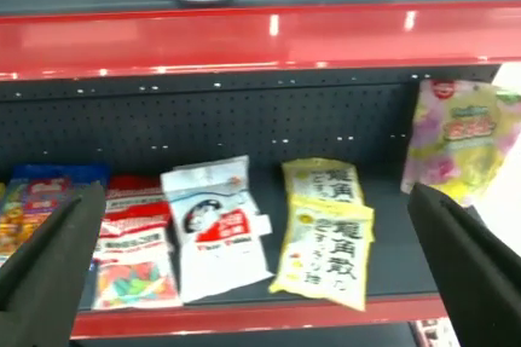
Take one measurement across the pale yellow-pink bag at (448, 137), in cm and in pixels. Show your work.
Actual span: about 15.1 cm
Endpoints: (412, 129), (508, 151)
Span in the image = sqrt((508 - 412)^2 + (151 - 129)^2) = 98 px
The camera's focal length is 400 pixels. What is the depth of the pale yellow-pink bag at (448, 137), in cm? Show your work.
Distance from the camera = focal length * actual span / span in the image = 400 * 15.1 / 98 = 61.6 cm
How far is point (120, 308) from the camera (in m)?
0.57
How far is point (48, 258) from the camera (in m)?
0.09
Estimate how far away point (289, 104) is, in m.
0.67
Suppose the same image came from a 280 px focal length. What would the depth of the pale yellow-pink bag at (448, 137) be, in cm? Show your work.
Distance from the camera = focal length * actual span / span in the image = 280 * 15.1 / 98 = 43.1 cm
